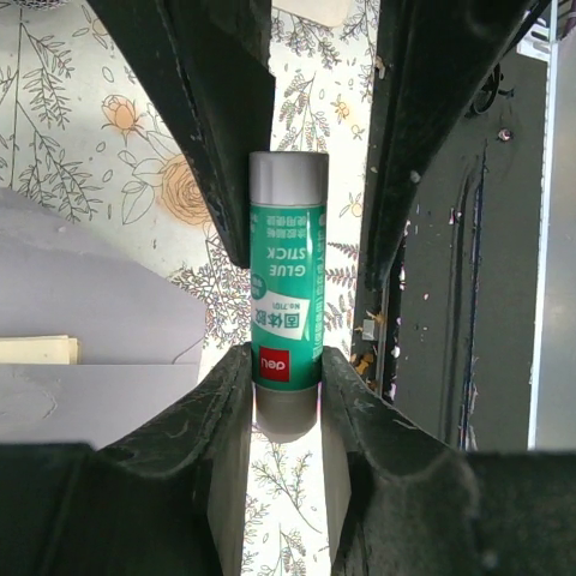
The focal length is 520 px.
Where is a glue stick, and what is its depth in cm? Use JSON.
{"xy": [286, 173], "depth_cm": 12.0}
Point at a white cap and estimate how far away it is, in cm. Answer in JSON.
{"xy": [286, 408], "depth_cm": 13.6}
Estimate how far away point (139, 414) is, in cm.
27.5
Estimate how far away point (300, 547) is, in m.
0.310
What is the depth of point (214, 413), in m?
0.094
